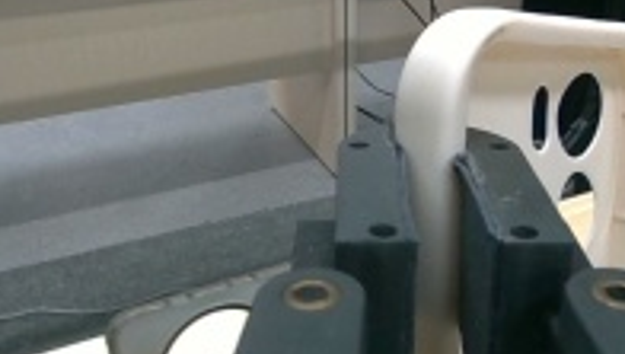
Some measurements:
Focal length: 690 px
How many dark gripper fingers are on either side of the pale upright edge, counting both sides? There are two gripper fingers, one on each side.
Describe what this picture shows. A dark two-fingered gripper is positioned around the rounded, cream-coloured edge of an object with dark oval holes, with grey surfaces in the background.
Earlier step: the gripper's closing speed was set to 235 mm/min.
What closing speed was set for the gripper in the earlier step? 235 mm/min
Is the surface at x=55, y=129 further back in the scene than the spot at x=607, y=113? (yes/no) yes
